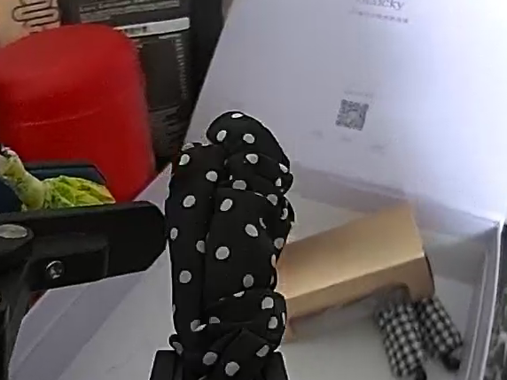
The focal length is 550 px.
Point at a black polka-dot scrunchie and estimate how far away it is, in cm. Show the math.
Position in the image: (227, 208)
Edges: (174, 317), (284, 317)
Span in pixels = 284 − 174 = 110 px
Actual span ≈ 2.4 cm
Distance from the camera = focal length × actual span / span in pixels = 550 × 2.4 / 110 = 12.0 cm
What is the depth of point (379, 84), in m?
0.340
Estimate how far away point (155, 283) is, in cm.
36.1
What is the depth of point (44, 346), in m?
0.288
